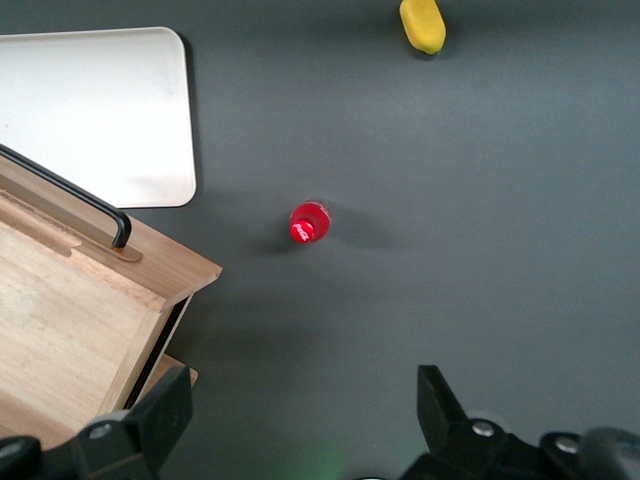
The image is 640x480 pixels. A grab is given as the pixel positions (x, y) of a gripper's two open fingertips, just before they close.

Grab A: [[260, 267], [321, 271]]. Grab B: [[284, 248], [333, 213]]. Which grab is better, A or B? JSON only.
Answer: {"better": "B", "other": "misses"}

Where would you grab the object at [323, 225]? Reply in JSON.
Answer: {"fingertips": [[301, 252], [311, 201]]}

